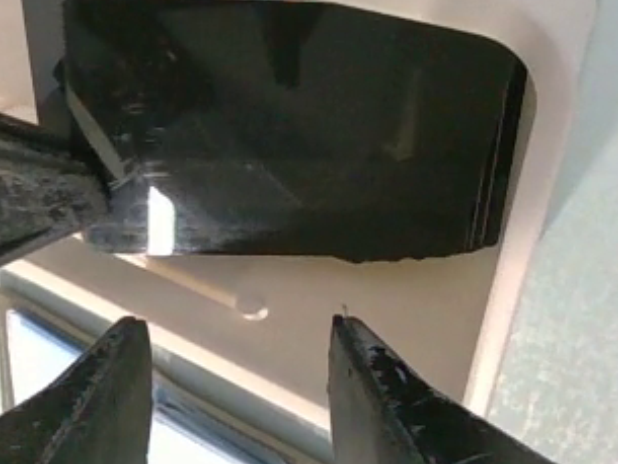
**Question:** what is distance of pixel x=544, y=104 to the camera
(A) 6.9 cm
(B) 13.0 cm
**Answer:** B

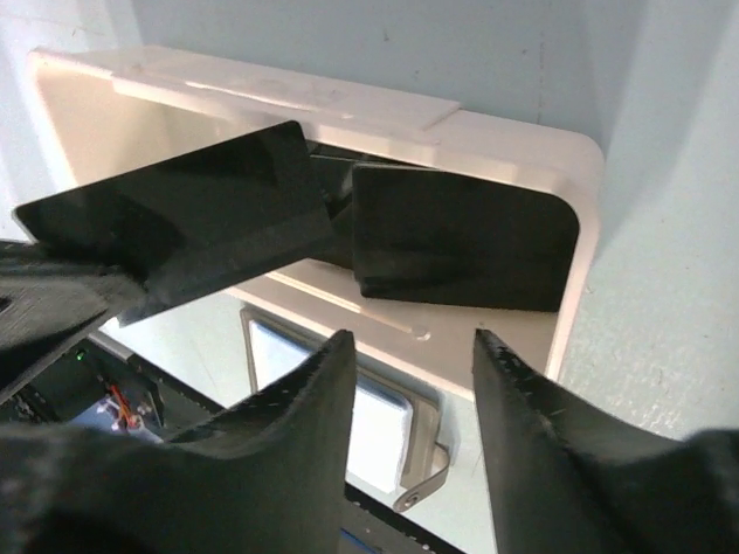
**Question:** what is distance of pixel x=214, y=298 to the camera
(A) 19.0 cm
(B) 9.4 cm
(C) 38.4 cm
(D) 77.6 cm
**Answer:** C

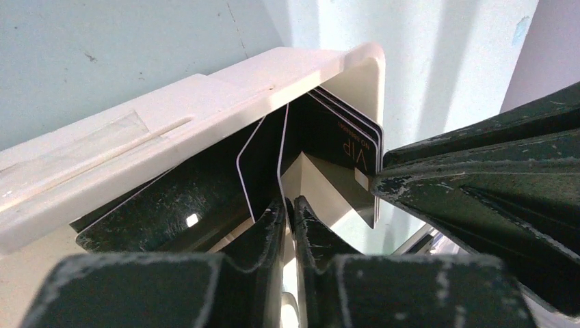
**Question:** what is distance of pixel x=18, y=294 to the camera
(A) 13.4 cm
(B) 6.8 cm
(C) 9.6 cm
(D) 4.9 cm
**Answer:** A

